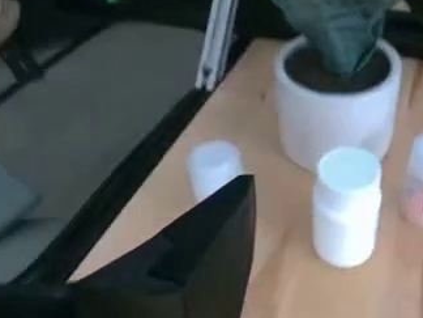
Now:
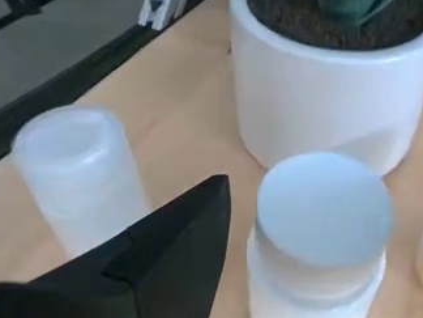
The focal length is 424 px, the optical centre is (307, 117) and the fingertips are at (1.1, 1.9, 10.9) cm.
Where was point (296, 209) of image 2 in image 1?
[339, 173]
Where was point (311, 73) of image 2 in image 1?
[326, 108]
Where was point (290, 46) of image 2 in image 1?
[313, 93]
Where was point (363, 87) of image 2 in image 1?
[357, 112]
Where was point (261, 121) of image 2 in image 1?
[300, 139]
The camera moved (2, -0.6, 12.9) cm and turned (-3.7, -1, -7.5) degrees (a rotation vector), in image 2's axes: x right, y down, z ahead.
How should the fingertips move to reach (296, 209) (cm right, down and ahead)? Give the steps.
Match in image 1: (339, 173)
Lens distortion: small
Corrected for the turn = (339, 173) rotated by (3.7, 1, 7.5) degrees = (340, 150)
Disparity in y = 150 - 209 = -59 px
Pixels from centre = 150 - 117 = 33 px
Depth = (focal length * move down - pixels from centre * move ahead) / disparity = (424 * (-0.6) - 33 * 12.9) / (-59) = (-254.4 - 425.7) / (-59) = -680.1 / (-59) = 11.5 cm
Right of the camera = (x - centre x) * depth / focal length = (296 - 307) * 11.5 / 424 = -0.3 cm
Down from the camera = (y - centre y) * depth / focal length = (209 - 117) * 11.5 / 424 = 2.5 cm
Offset = (right, down, depth) - fingertips = (-0.3, 2.5, 11.5) - (1.1, 1.9, 10.9) = (-1.4, 0.6, 0.6) cm
Between the fingers? yes
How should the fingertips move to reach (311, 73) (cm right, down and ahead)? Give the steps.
Match in image 1: (326, 108)
Lens distortion: small, but there's too little parallax to triangulate reliably
Depth by eye ~ 15.4 cm
Right of the camera = (x - centre x) * depth / focal length = (311 - 307) * 15.4 / 424 = 0.1 cm
Down from the camera = (y - centre y) * depth / focal length = (73 - 117) * 15.4 / 424 = -1.6 cm
Offset = (right, down, depth) - fingertips = (0.1, -1.6, 15.4) - (1.1, 1.9, 10.9) = (-1.0, -3.5, 4.5) cm
Between the fingers? no
